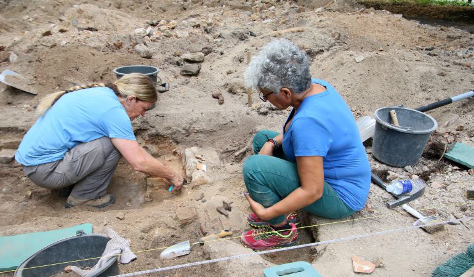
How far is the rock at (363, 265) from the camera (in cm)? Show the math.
Edge pixels: (351, 260), (375, 269)
Real size: about 17.2 cm
Size in the image = sqrt((375 - 351)^2 + (269 - 260)^2) = 26 px
Focal length: about 320 px
Depth = focal length * real size / size in the image = 320 * 17.2 / 26 = 211.7 cm
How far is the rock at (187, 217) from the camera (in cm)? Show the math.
Edge pixels: (175, 215), (197, 215)
Real size: about 20.0 cm
Size in the image = 197 - 175 = 22 px
Depth = focal length * real size / size in the image = 320 * 20.0 / 22 = 290.9 cm
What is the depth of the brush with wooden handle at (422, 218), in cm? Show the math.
Edge pixels: (402, 208), (443, 226)
Real size: about 35.9 cm
Size in the image = sqrt((443 - 402)^2 + (226 - 208)^2) = 45 px
Depth = focal length * real size / size in the image = 320 * 35.9 / 45 = 255.3 cm
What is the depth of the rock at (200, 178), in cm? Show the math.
Edge pixels: (195, 169), (195, 187)
Real size: about 19.0 cm
Size in the image = 187 - 169 = 18 px
Depth = focal length * real size / size in the image = 320 * 19.0 / 18 = 337.8 cm
